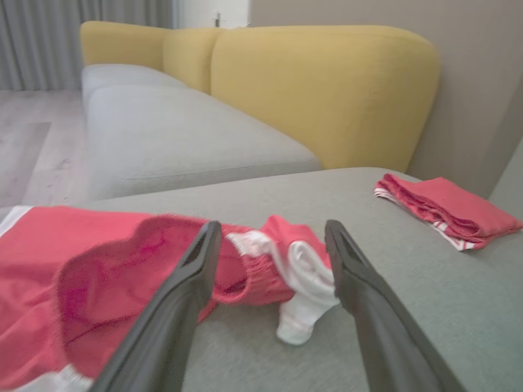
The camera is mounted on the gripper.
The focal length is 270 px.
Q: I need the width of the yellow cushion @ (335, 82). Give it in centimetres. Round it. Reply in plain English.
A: Maybe 40 centimeters.
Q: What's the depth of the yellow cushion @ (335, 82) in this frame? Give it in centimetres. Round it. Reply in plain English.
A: I'd estimate 72 centimeters.
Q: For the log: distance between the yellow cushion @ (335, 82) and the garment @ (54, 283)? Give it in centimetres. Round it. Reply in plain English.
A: I get 75 centimeters.
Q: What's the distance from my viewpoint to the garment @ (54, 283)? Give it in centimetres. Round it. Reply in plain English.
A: The garment @ (54, 283) sits about 15 centimeters away.
